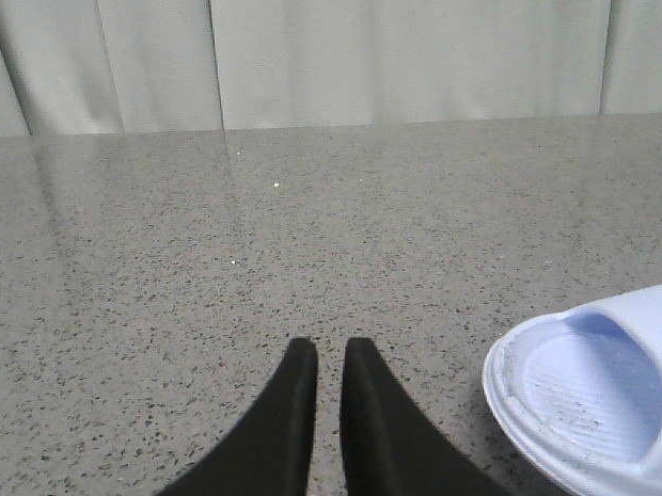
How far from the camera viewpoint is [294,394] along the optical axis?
8.8 cm

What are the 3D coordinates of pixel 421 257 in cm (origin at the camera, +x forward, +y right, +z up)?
(31.7, 5.4, -0.6)

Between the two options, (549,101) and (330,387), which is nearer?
(330,387)

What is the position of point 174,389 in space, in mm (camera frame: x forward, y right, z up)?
(228, -66, -60)

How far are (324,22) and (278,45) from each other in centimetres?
5.4

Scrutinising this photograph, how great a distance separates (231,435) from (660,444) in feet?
0.447

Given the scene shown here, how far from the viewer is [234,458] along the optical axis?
7.1 cm

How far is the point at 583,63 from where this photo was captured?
1.851ft

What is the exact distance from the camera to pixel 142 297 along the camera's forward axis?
295 millimetres

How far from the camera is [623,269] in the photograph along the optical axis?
0.293 meters

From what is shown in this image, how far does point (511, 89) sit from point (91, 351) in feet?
1.662

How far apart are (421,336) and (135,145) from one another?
432mm

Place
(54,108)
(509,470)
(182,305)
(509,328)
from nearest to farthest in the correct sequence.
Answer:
(509,470) < (509,328) < (182,305) < (54,108)

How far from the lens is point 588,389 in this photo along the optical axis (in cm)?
19.2

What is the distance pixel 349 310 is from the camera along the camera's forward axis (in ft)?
0.891

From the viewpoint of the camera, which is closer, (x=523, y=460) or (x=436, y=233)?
(x=523, y=460)

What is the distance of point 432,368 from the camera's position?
23.0 cm

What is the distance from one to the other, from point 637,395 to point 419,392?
77 millimetres

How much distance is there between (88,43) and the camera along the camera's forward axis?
22.09 inches

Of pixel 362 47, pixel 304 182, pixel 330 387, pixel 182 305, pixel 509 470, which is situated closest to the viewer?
pixel 509 470

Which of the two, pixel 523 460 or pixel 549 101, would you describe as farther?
pixel 549 101

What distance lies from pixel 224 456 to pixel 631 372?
174mm

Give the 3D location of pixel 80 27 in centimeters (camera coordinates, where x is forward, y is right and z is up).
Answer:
(55.2, -26.4, 23.3)
